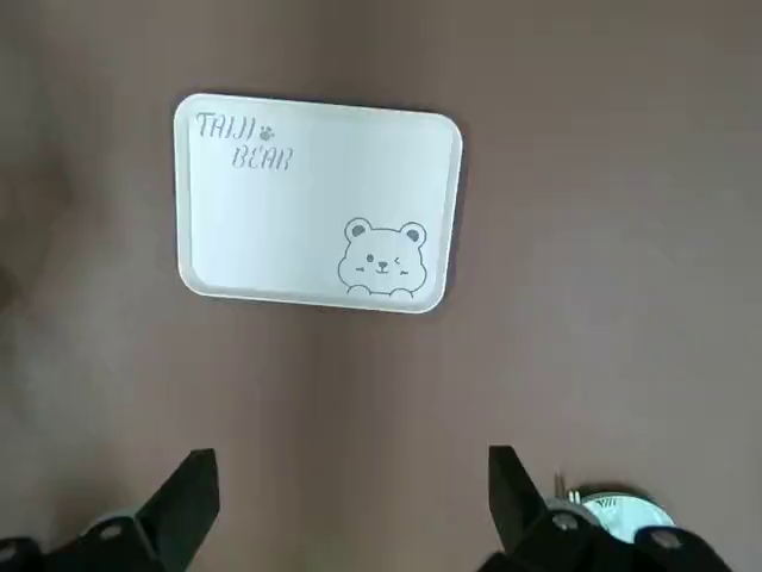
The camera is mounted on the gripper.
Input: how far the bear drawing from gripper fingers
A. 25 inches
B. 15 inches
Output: B. 15 inches
